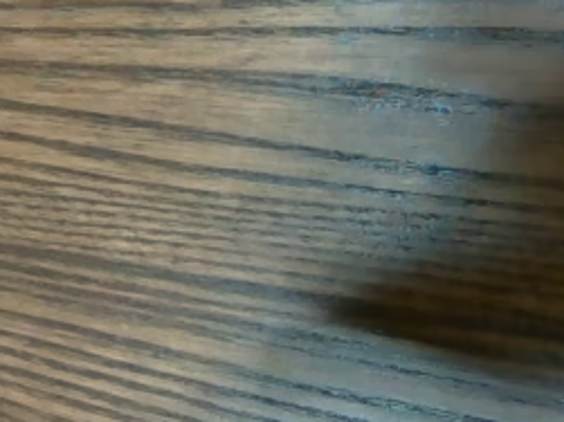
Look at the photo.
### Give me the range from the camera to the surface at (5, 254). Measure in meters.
0.14 meters

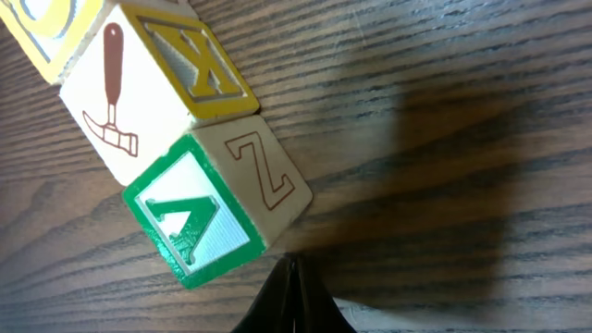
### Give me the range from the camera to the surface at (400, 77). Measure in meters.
0.07 meters

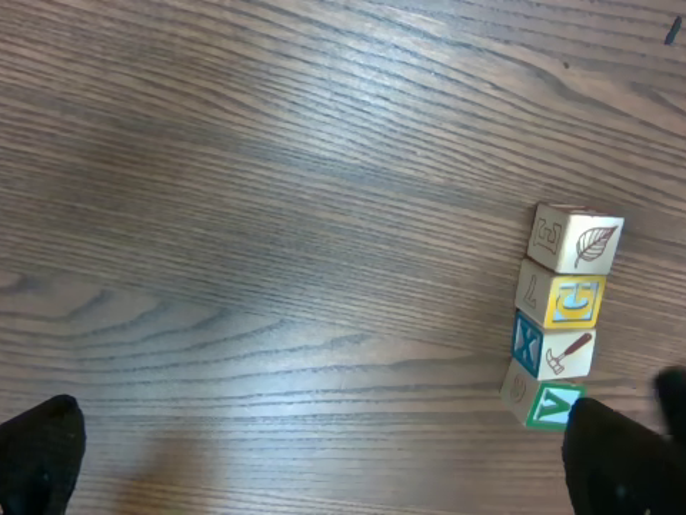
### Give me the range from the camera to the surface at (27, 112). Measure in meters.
0.20 meters

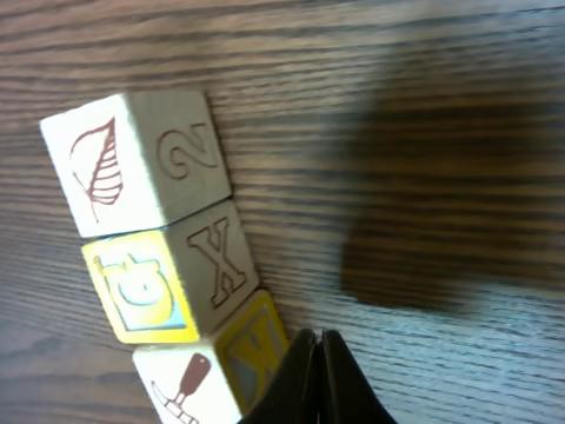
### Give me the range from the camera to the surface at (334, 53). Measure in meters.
0.09 meters

